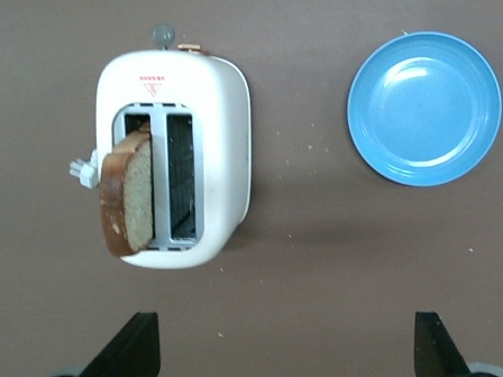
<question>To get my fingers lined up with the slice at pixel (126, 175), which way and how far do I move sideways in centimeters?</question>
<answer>Maybe 15.0cm left.</answer>
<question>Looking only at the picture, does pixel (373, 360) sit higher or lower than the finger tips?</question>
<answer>Pixel (373, 360) is lower in the picture.</answer>
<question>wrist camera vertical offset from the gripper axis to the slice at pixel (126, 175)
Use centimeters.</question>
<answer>2.9cm up relative to the gripper axis.</answer>
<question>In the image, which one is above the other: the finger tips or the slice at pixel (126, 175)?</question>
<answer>In the image, the slice at pixel (126, 175) is above the finger tips.</answer>
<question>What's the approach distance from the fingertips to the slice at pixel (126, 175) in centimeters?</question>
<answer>Approximately 20.4cm.</answer>
